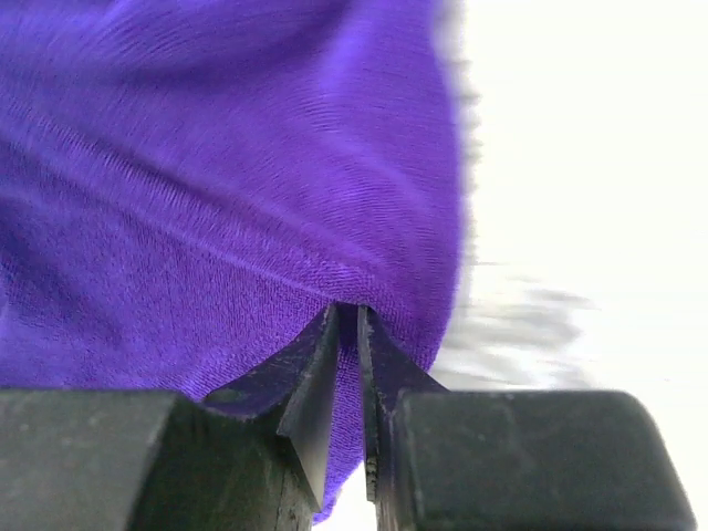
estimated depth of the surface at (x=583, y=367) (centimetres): 13.7
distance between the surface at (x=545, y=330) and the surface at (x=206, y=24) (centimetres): 13.7
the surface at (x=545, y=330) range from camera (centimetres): 13.6
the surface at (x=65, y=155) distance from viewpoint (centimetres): 15.1
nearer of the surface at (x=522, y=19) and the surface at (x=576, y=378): surface at (x=522, y=19)
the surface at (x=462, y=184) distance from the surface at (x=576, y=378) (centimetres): 7.4
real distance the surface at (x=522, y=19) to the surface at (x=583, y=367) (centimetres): 10.3
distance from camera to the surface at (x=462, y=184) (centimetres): 12.7
